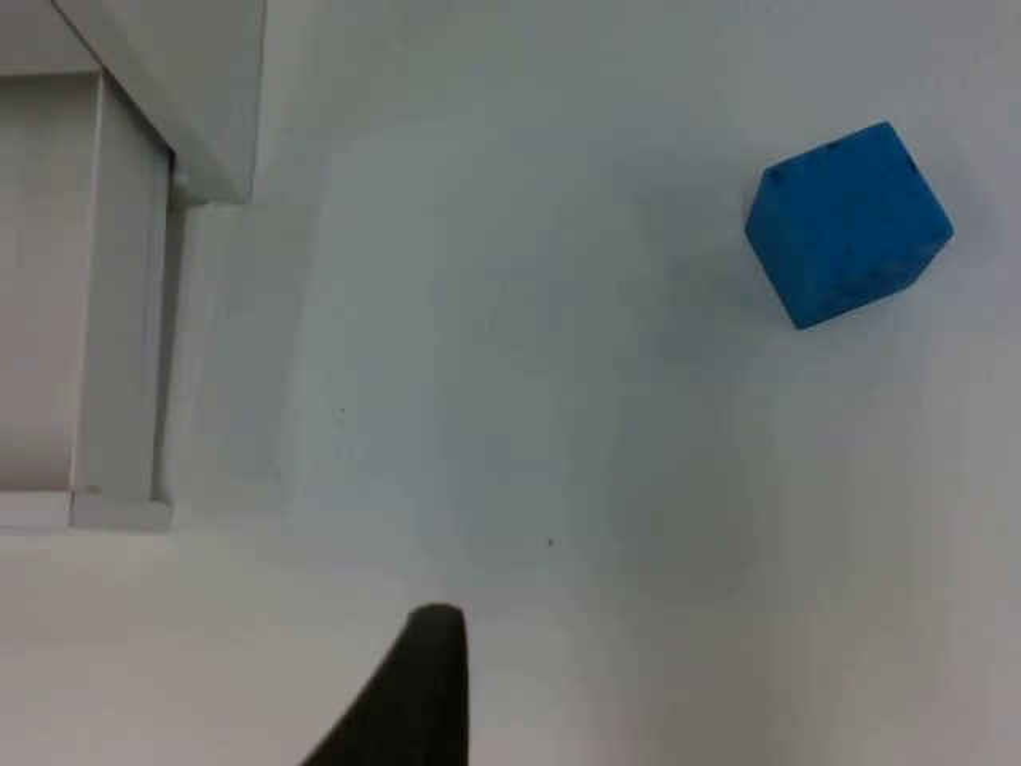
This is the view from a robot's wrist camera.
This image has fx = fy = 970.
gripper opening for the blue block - 68 mm.
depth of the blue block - 346 mm.
